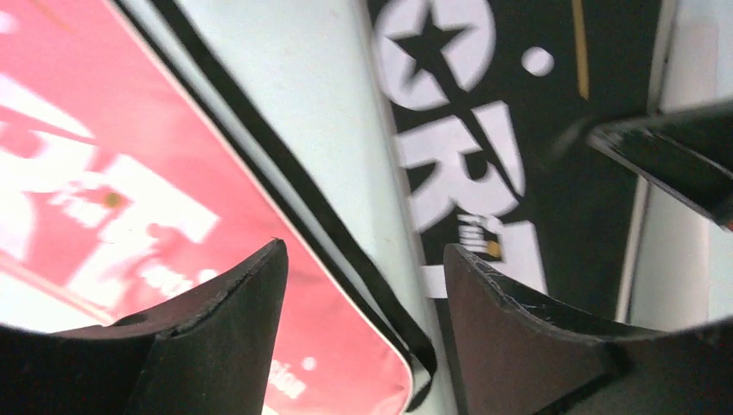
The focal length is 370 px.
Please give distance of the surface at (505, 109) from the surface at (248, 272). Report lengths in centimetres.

Just about 22.8 cm.

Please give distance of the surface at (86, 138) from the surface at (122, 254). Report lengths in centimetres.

Just about 8.4 cm.

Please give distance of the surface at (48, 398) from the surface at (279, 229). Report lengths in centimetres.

Just about 25.6 cm.

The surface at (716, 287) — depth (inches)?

Somewhere near 18.3 in.

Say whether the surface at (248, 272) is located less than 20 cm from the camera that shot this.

yes

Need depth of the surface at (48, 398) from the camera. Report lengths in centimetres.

I'd say 4.3 cm.

